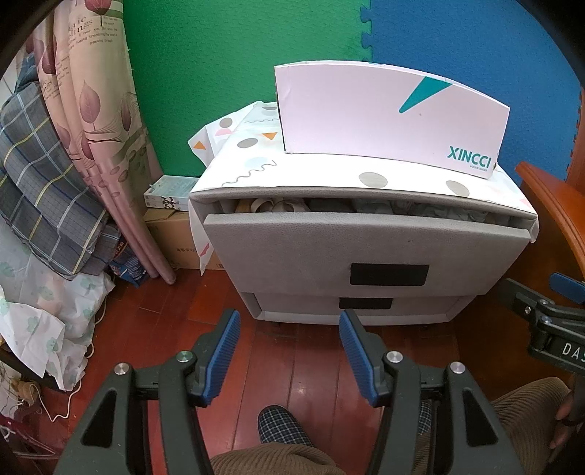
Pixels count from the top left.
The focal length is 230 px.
### From the camera, how far is the spot at (104, 189)?
44.1 cm

### Less than 39 cm between the lens and the spot at (319, 244)?
yes

### Who is nearer to the camera, the spot at (343, 146) or the spot at (169, 317)?
the spot at (343, 146)

### Check whether the distance from the camera to the spot at (428, 174) exceeds 50 cm.
no

### Range to the spot at (362, 233)?
25.9 cm

### How far from the spot at (343, 146) is the spot at (104, 189)?
60.2 cm

### Please determine how far apart the spot at (319, 244) and the spot at (362, 233) are.
5.6 cm

